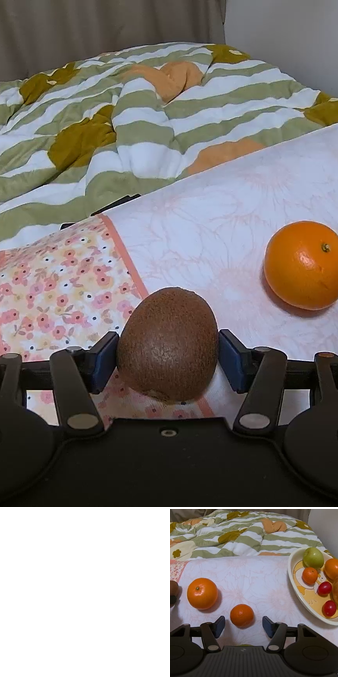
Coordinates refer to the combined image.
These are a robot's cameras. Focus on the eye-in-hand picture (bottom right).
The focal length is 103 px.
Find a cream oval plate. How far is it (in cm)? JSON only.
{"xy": [292, 580], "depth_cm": 16.3}
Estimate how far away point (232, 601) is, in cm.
19.1
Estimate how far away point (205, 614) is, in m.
0.18
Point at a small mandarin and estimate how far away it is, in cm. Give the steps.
Position in the image: (242, 615)
Edge pixels: (229, 615), (254, 615)
Apparent size = 254 − 229 = 25 px
Real size ≈ 3.7 cm
Distance from the camera = focal length × real size / apparent size = 103 × 3.7 / 25 = 15.2 cm
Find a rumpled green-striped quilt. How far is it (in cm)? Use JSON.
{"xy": [228, 536], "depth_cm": 57.5}
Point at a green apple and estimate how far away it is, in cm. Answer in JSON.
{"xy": [313, 557], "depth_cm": 17.7}
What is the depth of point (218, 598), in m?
0.20
